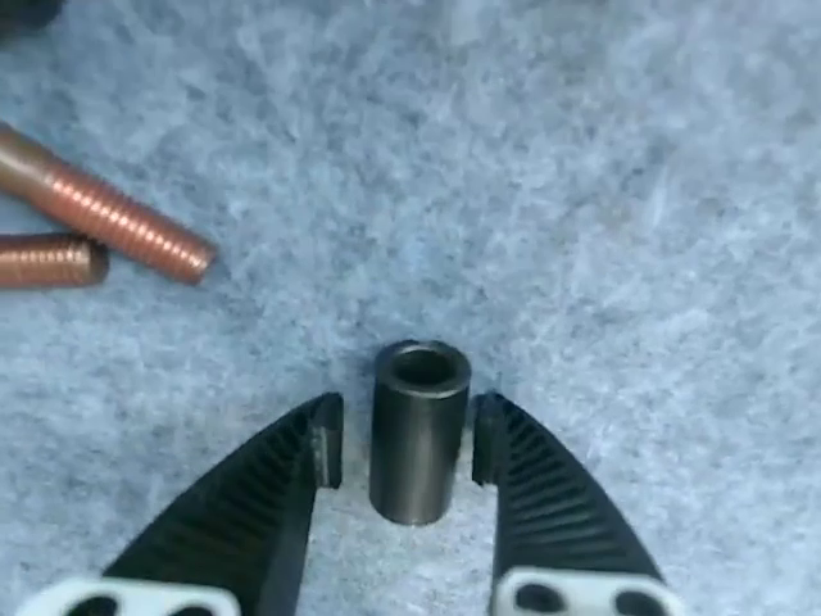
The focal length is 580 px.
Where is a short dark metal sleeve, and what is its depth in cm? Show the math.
Pixel: (420, 430)
Endpoints: (413, 524), (424, 342)
Size in pixels = √((424 − 413)² + (524 − 342)²) = 182 px
Real size ≈ 3.7 cm
Distance = focal length × real size ÷ size in pixels = 580 × 3.7 ÷ 182 = 11.8 cm
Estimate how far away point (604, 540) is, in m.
0.086
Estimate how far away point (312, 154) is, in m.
0.100
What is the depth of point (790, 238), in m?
0.101
